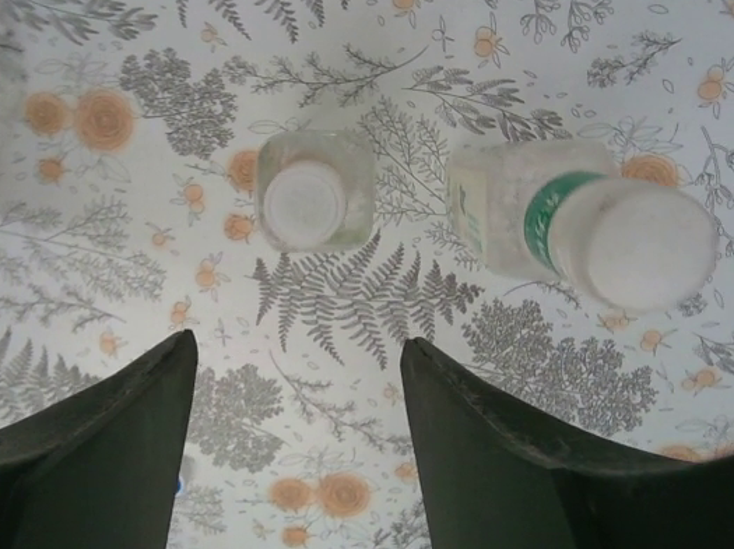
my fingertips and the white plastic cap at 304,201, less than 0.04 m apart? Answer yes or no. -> no
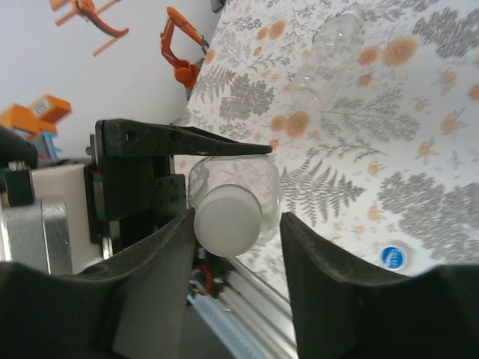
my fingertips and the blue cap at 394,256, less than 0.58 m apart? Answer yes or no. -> yes
